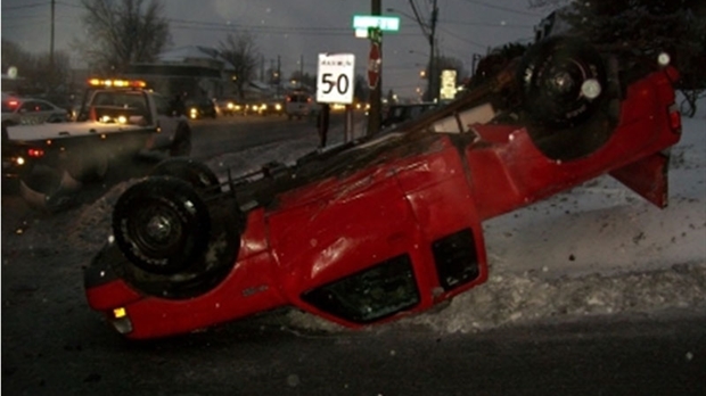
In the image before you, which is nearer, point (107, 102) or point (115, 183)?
point (115, 183)

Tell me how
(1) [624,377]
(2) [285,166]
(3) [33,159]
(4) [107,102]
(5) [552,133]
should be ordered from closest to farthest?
1. (1) [624,377]
2. (5) [552,133]
3. (2) [285,166]
4. (3) [33,159]
5. (4) [107,102]

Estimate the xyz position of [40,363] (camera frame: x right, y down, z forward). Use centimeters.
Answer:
(-206, 109, 563)

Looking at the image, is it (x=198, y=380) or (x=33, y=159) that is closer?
(x=198, y=380)

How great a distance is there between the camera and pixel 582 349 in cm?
566

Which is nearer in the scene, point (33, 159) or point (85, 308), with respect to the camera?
point (85, 308)

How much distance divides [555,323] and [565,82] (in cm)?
178

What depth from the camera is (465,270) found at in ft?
19.3

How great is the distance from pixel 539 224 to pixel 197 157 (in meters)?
15.3

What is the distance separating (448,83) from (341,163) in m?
39.0

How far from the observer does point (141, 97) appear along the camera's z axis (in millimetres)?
18062

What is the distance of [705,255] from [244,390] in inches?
173

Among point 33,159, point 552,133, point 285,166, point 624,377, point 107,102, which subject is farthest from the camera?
point 107,102

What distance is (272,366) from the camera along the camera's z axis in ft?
18.1

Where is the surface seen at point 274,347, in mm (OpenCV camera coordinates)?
(-543, 1042, 5934)

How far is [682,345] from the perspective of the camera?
5.71 m

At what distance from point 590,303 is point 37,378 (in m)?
4.02

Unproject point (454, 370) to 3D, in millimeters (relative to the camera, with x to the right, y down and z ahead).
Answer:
(638, 1079, 5336)

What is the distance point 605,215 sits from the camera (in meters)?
8.59

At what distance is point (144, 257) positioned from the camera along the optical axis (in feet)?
18.8

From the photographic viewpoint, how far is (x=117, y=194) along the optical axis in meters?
13.7

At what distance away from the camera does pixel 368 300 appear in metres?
5.88

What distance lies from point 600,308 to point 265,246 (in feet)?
8.70
